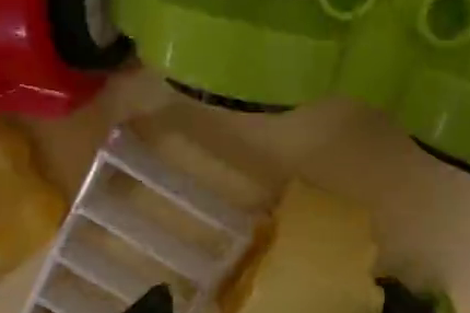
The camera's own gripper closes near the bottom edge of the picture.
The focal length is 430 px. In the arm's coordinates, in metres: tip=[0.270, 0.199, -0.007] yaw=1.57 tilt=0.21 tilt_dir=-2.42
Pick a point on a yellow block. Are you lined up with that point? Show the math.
Yellow block: at (303, 282)
Going straight down, the gripper lands at: (276, 304)
Offset right in the image ~ 0.006 m
Offset up in the image ~ 0.012 m
Image right, in the arm's axes = (cos(yaw), sin(yaw)) = (cos(1.57), sin(1.57)) = (0.001, 1.000)
Image up, in the arm's axes = (-sin(yaw), cos(yaw)) = (-1.000, 0.001)
Move = offset right * image right + offset up * image up = 0.006 * (0.001, 1.000) + 0.012 * (-1.000, 0.001) = (-0.012, 0.006) m
New position = tip + move = (0.270, 0.199) + (-0.012, 0.006) = (0.258, 0.205) m
Length of the move = sqrt((-0.012)**2 + 0.006**2) = 0.013 m
Lined up (within 0.02 m)? 0.013 < 0.02, so yes
